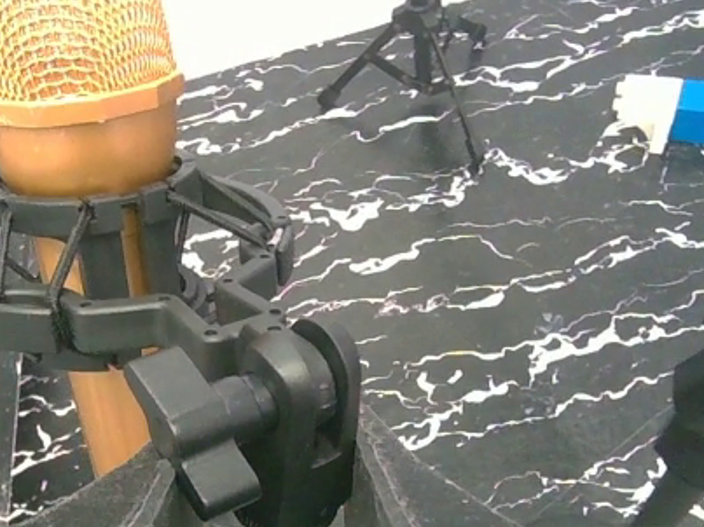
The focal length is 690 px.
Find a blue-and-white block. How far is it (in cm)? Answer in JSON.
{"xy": [668, 107], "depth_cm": 50.3}
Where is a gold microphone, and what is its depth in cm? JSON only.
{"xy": [74, 84], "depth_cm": 13.2}
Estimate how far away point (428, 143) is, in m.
0.578
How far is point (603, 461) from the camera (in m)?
0.410
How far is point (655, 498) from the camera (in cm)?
20.4
